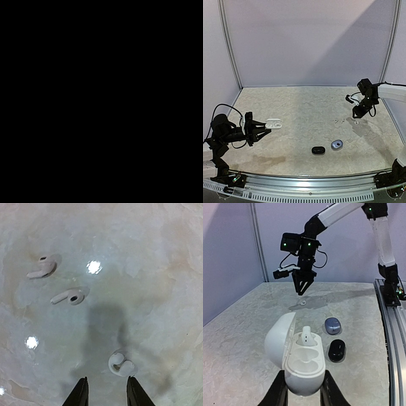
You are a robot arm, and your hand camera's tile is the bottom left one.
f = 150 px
Query: how far left or right do the fingers have to go to be in line with the curled white earbud at (120, 364)
No need to be exact.
Result: My estimate is 15 millimetres right.
Query: How far ahead of the fingertips, in the direction they point, is the curled white earbud at (120, 364)? No need to be exact.
Result: 49 millimetres forward.
